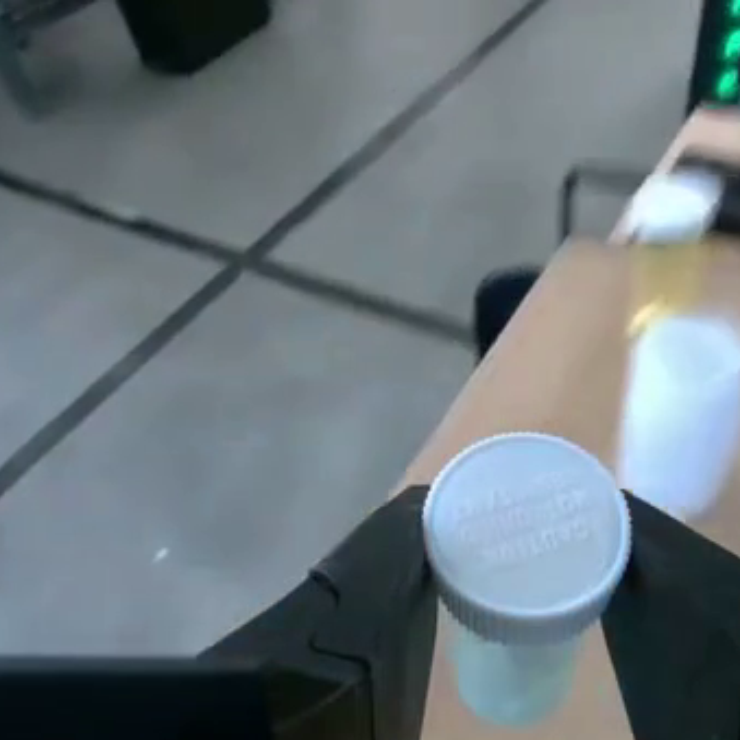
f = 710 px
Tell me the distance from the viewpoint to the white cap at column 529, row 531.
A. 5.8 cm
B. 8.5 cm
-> B.
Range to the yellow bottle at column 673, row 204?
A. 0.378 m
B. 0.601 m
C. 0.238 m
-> C.
